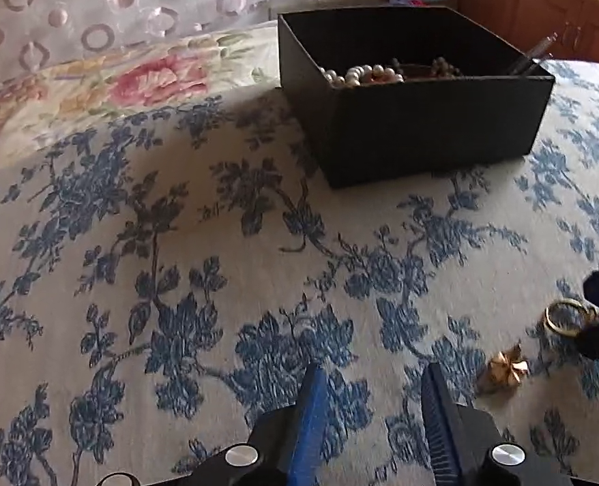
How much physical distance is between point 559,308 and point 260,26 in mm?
1319

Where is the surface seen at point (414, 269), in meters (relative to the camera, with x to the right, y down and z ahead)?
(0.048, 0.011, 0.173)

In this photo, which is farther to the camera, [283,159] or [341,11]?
[341,11]

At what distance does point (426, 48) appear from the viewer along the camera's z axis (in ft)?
0.921

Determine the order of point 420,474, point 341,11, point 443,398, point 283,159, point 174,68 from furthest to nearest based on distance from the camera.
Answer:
point 174,68, point 341,11, point 283,159, point 420,474, point 443,398

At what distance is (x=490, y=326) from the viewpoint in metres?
0.150

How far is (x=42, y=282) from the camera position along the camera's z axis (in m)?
0.183

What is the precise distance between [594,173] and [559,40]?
4.653ft

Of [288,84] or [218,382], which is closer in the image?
[218,382]

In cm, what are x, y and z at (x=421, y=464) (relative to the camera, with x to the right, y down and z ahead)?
(3.7, 7.2, 11.8)

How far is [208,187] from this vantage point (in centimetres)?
21.8

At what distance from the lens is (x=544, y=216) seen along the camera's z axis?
191 mm

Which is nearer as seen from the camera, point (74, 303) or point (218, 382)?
point (218, 382)

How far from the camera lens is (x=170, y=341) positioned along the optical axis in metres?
0.157

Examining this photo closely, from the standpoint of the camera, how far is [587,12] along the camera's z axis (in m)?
1.029

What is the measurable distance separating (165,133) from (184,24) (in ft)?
6.163

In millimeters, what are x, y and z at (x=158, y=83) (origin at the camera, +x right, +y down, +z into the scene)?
(-377, -410, 995)

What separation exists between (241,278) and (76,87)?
1.167 metres

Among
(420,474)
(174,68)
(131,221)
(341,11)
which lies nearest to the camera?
(420,474)

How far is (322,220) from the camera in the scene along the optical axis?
19.5cm

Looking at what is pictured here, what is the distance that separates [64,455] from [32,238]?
0.130 m

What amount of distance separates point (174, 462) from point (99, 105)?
1047 millimetres

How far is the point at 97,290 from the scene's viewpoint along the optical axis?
177 millimetres
